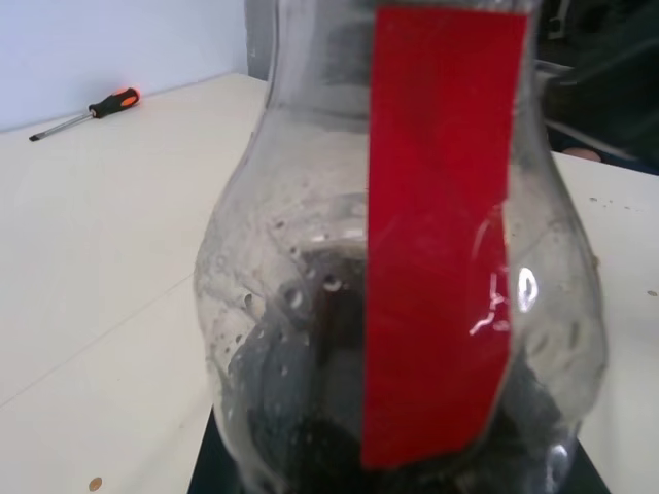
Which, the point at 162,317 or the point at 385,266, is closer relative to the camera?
the point at 385,266

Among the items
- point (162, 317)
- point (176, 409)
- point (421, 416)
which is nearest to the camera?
point (421, 416)

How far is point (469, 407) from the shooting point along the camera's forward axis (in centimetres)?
6.9

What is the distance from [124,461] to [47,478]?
3.4 cm

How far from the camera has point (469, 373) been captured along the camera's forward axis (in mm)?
70

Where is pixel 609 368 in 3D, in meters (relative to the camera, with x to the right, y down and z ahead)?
(0.180, 0.077, 0.257)

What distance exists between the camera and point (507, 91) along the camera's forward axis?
71 millimetres

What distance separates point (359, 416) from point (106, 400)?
0.216 metres

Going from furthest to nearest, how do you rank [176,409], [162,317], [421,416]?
[162,317], [176,409], [421,416]

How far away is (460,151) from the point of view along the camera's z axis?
0.072 m

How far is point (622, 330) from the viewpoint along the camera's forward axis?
28.4 cm

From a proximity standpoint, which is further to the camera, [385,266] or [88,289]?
[88,289]

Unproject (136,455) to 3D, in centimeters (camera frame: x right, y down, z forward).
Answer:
(-9.8, 10.6, 20.7)

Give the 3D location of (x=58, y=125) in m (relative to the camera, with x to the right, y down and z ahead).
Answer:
(-0.374, -0.173, 0.560)

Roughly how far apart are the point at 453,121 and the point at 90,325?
28.5 cm

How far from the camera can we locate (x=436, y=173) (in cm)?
7.1

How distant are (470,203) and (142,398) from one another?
22.8 cm

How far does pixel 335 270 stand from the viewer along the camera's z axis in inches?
3.83

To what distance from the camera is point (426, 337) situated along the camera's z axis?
0.069 metres

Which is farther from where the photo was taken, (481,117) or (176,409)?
(176,409)

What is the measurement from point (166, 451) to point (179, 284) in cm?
13.2

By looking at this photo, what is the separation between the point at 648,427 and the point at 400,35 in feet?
0.876

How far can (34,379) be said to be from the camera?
0.787 ft
